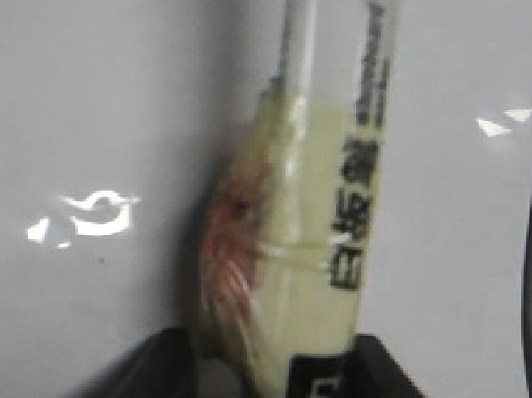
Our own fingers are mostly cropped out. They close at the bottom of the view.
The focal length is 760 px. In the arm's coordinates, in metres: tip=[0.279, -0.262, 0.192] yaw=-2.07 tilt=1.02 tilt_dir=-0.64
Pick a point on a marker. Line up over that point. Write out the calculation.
Marker: at (283, 254)
Going straight down, the gripper lands at: (262, 390)
Gap right in the image ≈ -0.006 m, after correcting for the viewing angle (in raw pixels, the point is right of the landing spot)
Gap up in the image ≈ 0.002 m
Image right, in the arm's axes = (cos(yaw), sin(yaw)) = (cos(-2.07), sin(-2.07)) = (-0.479, -0.878)
Image up, in the arm's axes = (-sin(yaw), cos(yaw)) = (0.878, -0.479)
Move = gap right × image right + gap up × image up = -0.006 × (-0.479, -0.878) + 0.002 × (0.878, -0.479) = (0.005, 0.004) m
Target = tip + move = (0.279, -0.262) + (0.005, 0.004) = (0.284, -0.258) m
Distance to move = √(0.005² + 0.004²) = 0.006 m
Lined up before moving (within 0.02 m)? 0.006 < 0.02, so yes
